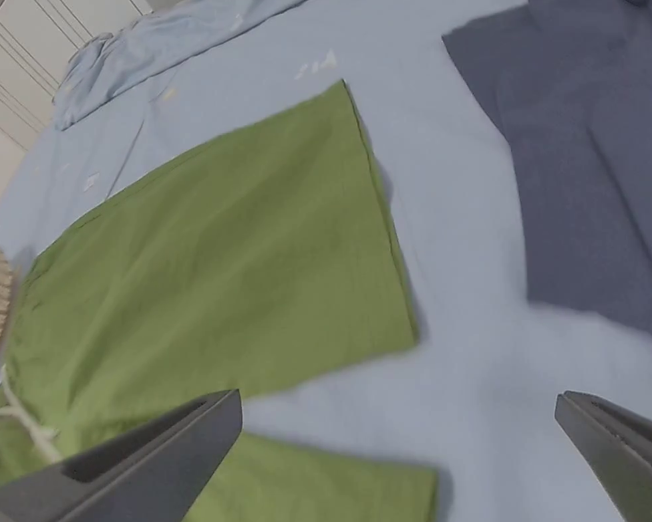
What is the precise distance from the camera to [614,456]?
0.054m

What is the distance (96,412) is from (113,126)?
0.546 meters

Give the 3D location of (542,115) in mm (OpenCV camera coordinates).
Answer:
(142, -97, 189)

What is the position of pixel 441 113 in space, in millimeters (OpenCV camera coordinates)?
(86, -112, 237)

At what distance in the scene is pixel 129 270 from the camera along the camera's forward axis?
28.0cm

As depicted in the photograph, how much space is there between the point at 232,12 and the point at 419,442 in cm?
66.3

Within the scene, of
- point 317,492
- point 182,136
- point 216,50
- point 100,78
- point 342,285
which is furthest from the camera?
point 100,78

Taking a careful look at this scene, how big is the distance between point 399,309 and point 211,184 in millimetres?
204

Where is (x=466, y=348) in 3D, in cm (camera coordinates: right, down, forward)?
(6.9, 4.5, 16.2)

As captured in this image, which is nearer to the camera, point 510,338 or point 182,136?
point 510,338

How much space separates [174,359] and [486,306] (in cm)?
19.4

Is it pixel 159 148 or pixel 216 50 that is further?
pixel 216 50

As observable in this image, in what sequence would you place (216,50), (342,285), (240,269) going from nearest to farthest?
(342,285), (240,269), (216,50)

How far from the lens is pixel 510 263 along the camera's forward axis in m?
0.169

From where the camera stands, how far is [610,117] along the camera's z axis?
15.9cm

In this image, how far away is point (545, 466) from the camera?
12.2cm

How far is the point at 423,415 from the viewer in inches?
6.24

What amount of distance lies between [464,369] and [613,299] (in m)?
0.081

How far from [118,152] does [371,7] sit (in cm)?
42.3

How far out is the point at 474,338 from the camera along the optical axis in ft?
0.532

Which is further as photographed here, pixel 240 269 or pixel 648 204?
pixel 240 269

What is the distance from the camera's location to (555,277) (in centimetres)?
14.7

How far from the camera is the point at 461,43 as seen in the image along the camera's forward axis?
0.258 meters
